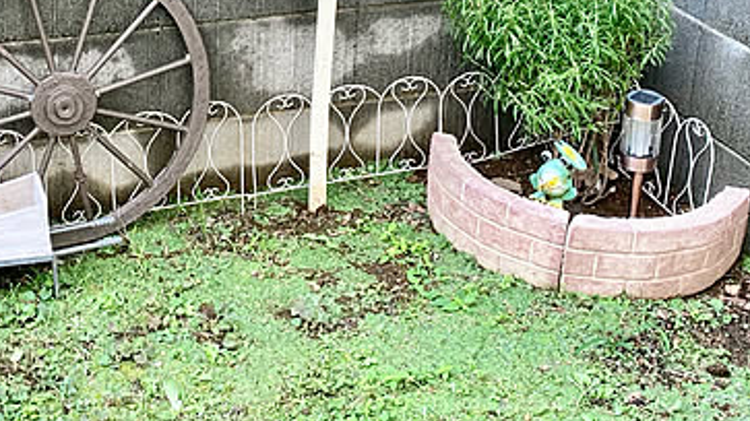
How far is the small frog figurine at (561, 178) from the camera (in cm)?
388.9
